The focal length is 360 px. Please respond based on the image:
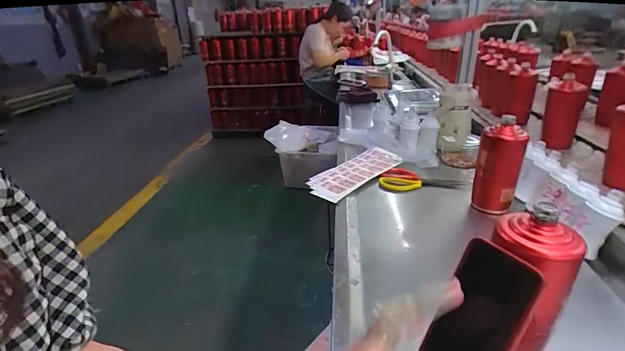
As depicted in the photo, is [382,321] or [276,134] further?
[276,134]

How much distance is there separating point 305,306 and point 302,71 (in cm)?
194.3

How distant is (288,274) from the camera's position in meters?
1.536

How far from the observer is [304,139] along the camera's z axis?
2434 mm

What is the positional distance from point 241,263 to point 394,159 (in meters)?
0.893

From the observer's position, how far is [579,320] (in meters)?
0.547

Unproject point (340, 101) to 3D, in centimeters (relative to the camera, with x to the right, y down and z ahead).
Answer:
(13.6, -35.6, 173.6)

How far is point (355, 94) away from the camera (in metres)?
1.708

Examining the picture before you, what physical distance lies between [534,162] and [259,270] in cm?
111.5

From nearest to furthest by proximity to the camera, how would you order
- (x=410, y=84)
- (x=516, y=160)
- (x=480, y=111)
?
(x=516, y=160) < (x=480, y=111) < (x=410, y=84)

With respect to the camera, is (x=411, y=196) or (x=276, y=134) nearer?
(x=411, y=196)

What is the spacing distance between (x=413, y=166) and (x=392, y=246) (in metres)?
0.240

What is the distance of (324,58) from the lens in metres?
2.471

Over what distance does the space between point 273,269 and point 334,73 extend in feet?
5.187

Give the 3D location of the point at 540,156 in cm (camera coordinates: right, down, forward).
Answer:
(51.8, -4.3, 81.9)

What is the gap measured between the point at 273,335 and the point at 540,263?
1236mm

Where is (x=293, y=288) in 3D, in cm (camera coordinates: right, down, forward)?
(-7.9, 47.2, 149.9)

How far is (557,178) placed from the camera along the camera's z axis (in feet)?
2.332

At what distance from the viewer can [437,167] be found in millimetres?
992

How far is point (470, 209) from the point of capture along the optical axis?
0.810 meters

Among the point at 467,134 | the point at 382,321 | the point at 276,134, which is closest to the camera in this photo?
the point at 382,321

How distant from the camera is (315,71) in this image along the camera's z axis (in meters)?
2.718

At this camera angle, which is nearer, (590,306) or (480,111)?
(590,306)
